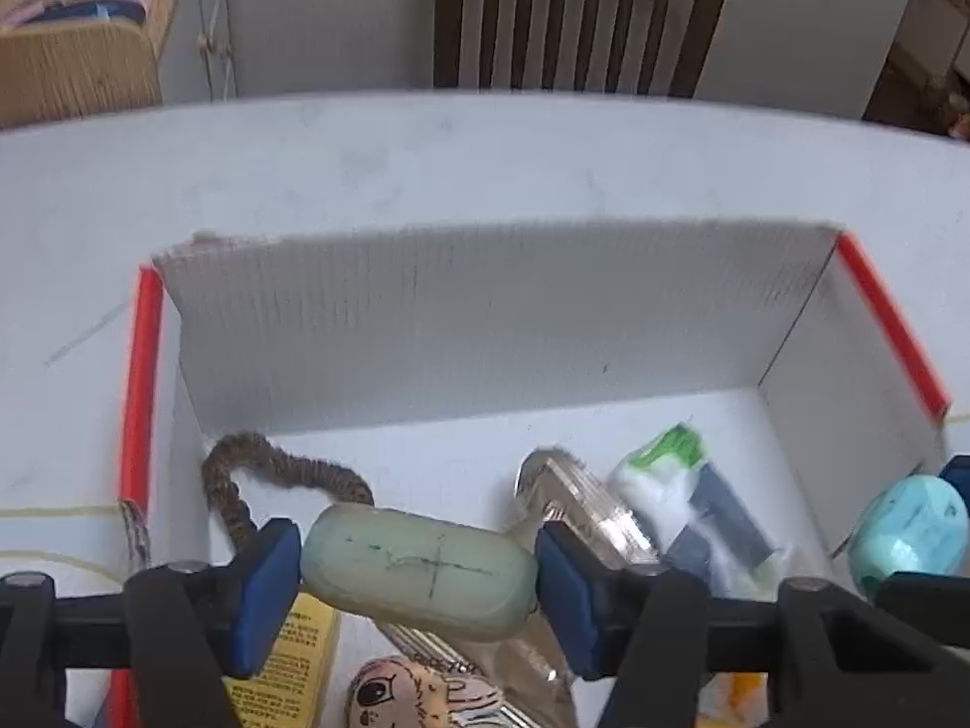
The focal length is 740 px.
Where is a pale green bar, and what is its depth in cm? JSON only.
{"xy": [419, 571], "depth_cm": 14.8}
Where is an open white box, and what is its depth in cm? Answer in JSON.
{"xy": [489, 322], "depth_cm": 28.9}
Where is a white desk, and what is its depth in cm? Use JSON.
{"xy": [539, 163], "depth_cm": 46.2}
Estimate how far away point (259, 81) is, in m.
1.127
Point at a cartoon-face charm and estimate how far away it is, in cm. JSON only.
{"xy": [419, 700], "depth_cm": 22.4}
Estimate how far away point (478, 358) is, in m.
0.304
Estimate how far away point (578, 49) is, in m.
1.059
